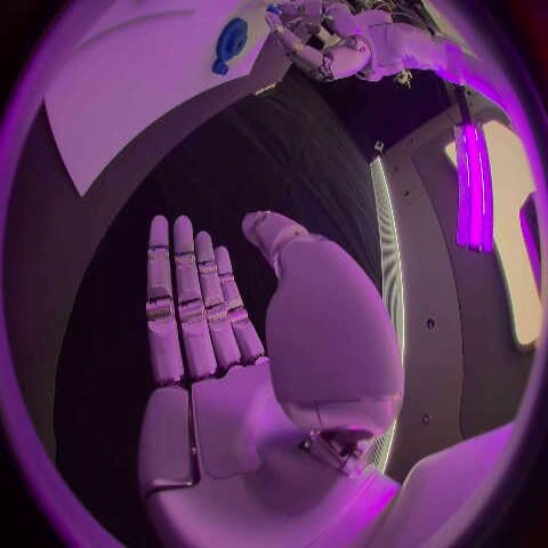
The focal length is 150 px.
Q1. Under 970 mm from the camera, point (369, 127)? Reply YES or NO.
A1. NO

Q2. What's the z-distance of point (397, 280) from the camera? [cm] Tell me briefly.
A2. In camera coordinates, point (397, 280) has a depth of 133.5 cm.

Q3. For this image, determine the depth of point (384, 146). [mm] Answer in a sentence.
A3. In this image, the depth of point (384, 146) is roughly 1880 mm.

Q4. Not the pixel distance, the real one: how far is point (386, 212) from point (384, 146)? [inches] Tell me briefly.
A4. From point (386, 212) to point (384, 146) it is 45.2 in.

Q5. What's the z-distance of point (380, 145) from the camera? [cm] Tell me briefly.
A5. The camera sees point (380, 145) at a depth of 189.7 cm.

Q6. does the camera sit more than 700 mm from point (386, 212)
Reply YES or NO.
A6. YES

